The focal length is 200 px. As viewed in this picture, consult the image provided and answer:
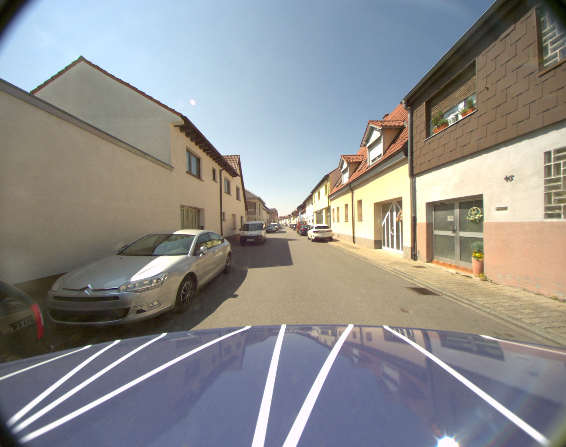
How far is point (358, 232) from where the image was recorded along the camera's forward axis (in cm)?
1278

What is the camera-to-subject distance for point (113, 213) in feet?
17.4

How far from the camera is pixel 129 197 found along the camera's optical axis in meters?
5.89

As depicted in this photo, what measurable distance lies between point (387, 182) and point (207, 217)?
9.74 meters

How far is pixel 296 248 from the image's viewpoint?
12.8 m

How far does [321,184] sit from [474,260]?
20.7 metres

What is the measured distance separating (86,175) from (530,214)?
371 inches

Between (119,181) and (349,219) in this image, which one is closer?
(119,181)

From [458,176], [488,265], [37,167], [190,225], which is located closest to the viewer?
[37,167]

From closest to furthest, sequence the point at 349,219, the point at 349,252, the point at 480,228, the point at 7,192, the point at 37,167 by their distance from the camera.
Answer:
1. the point at 7,192
2. the point at 37,167
3. the point at 480,228
4. the point at 349,252
5. the point at 349,219

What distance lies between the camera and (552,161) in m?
3.58

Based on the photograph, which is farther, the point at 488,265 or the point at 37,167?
the point at 488,265

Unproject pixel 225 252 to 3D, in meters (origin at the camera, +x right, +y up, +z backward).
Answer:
(-1.87, -0.86, -6.40)

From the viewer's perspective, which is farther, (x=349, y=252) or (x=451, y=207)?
(x=349, y=252)

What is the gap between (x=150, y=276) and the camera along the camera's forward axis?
325 cm

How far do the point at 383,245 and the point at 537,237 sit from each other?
679cm

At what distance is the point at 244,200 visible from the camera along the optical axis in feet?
73.0

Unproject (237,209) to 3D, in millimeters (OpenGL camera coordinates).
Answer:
(-4503, 1586, -19289)

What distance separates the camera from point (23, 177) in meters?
3.50

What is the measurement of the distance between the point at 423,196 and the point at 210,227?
427 inches

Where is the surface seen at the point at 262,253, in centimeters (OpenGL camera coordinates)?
(-124, -156, -1140)

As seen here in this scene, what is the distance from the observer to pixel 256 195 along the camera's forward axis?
109 ft

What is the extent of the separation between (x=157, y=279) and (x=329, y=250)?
1048cm
